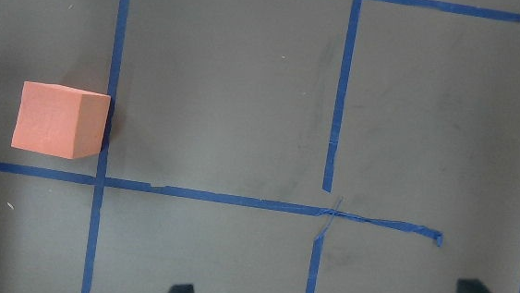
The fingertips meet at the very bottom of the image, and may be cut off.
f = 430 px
With the gripper as reference, the orange block sits to the left.
Along the tool axis, the orange block sits beyond the tool tip by 9.8 inches.
According to the wrist camera, the orange block sits relative to the claw's center line at 1.8 inches up.
